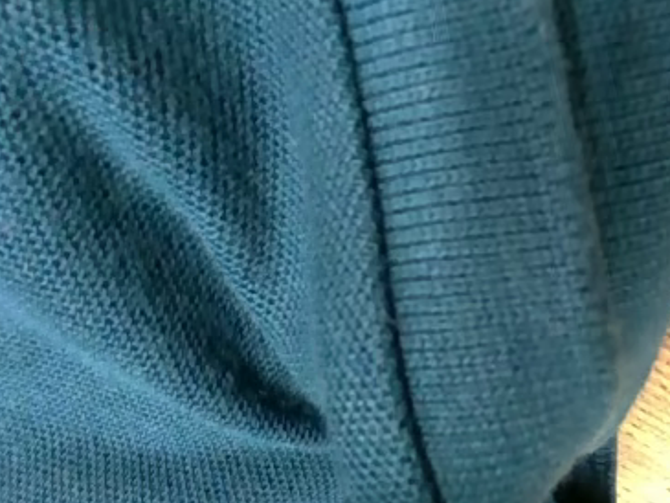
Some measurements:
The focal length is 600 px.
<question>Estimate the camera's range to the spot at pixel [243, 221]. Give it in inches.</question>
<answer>About 3.5 inches</answer>
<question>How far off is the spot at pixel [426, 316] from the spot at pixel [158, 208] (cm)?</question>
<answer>About 4.4 centimetres</answer>
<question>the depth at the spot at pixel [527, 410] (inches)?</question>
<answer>About 2.8 inches</answer>
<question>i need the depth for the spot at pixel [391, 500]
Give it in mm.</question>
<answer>About 69 millimetres</answer>
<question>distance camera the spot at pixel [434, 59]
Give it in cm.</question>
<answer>About 6.7 centimetres</answer>
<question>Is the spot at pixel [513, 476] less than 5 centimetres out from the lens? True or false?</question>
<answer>False</answer>
